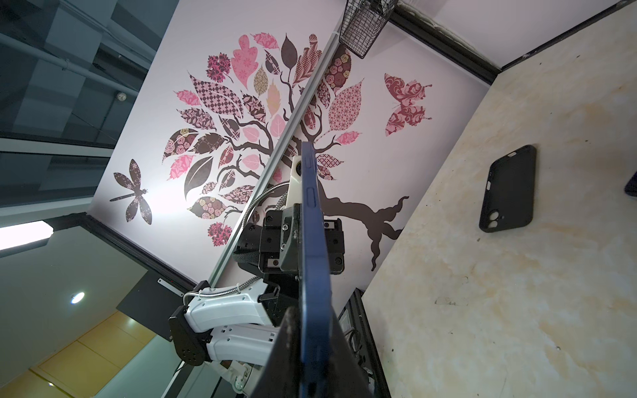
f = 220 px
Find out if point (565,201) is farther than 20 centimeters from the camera yep
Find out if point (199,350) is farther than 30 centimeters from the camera yep
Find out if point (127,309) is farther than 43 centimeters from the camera yep
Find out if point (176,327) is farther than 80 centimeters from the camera nope
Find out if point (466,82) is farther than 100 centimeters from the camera nope
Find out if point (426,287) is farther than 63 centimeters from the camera nope
